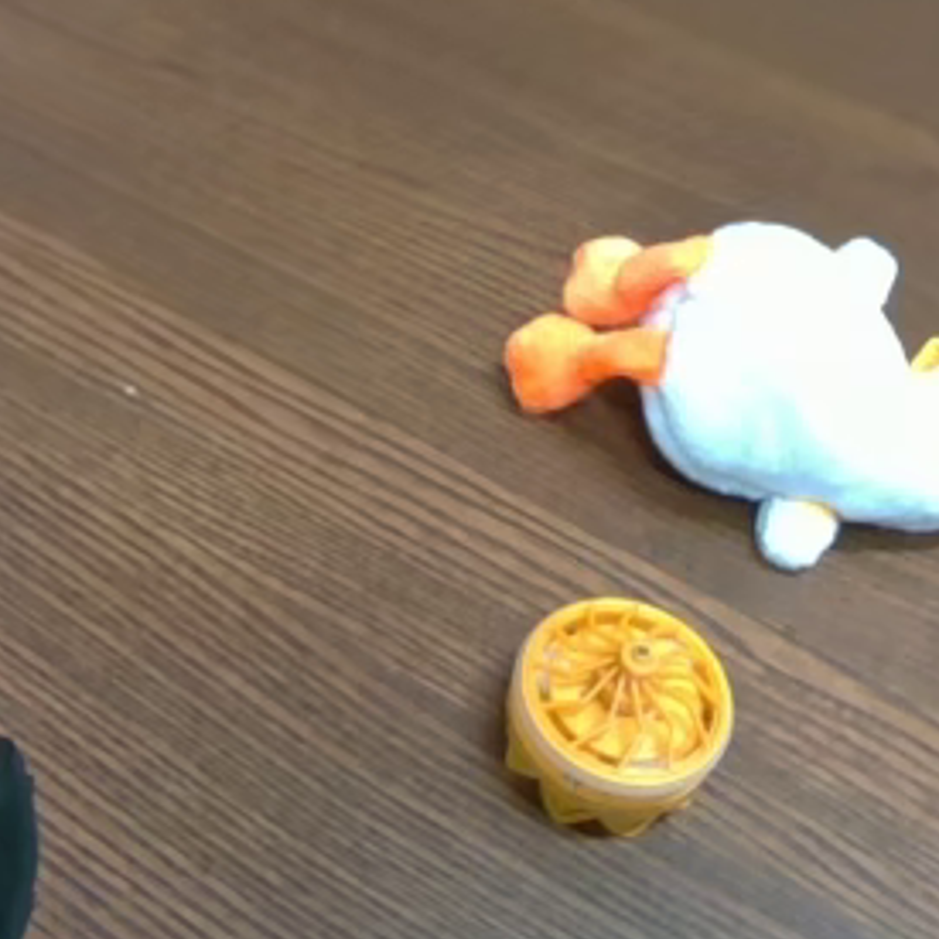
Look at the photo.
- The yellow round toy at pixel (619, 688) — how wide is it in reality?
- approximately 5.1 cm
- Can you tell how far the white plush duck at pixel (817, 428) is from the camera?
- approximately 30.9 cm
